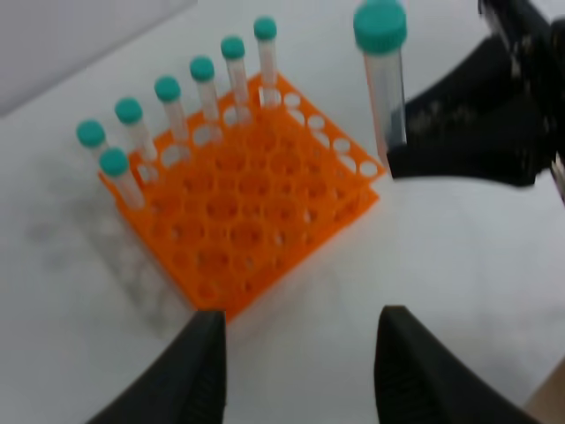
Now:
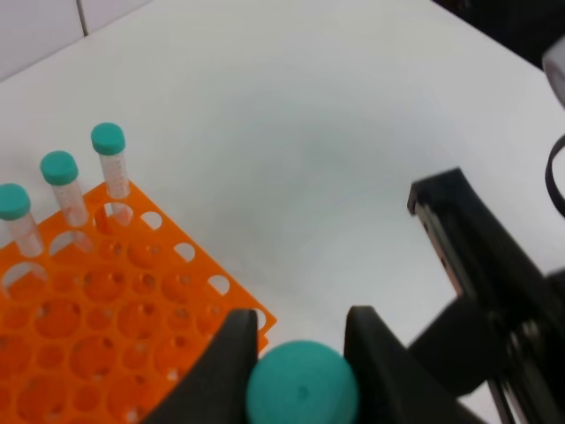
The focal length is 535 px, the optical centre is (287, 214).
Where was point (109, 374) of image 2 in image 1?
[264, 199]
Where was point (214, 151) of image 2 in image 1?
[338, 63]
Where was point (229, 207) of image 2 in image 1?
[350, 103]
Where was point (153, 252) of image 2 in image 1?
[293, 123]
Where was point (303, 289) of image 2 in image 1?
hidden
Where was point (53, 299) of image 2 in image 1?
[226, 151]
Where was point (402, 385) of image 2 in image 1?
on the gripper
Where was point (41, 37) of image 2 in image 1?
out of view
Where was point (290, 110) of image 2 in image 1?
hidden
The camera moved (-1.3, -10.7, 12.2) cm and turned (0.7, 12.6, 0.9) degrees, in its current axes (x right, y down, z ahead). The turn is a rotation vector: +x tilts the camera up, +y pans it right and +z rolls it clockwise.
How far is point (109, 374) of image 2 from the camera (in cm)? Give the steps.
In image 1: (264, 199)
Lens distortion: small
Without the rotation = (264, 199) rotated by (-0.7, -12.6, -0.9) degrees = (143, 206)
Parallax in y = 206 − 374 = -168 px
Pixels from centre = 206 − 214 = -8 px
Depth = (focal length × move down − pixels from centre × move ahead) ÷ parallax = (535 × (-10.7) − (-8) × 12.2) ÷ (-168) = (-5724.5 − (-97.6)) ÷ (-168) = -5626.9 ÷ (-168) = 33.5 cm
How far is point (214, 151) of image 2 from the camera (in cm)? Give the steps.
In image 1: (338, 63)
Lens distortion: small
Without the rotation = (338, 63) rotated by (-0.7, -12.6, -0.9) degrees = (218, 70)
Parallax in y = 70 − 151 = -81 px
Pixels from centre = 70 − 214 = -144 px
Depth = (focal length × move down − pixels from centre × move ahead) ÷ parallax = (535 × (-10.7) − (-144) × 12.2) ÷ (-81) = (-5724.5 − (-1756.8)) ÷ (-81) = -3967.7 ÷ (-81) = 49.0 cm
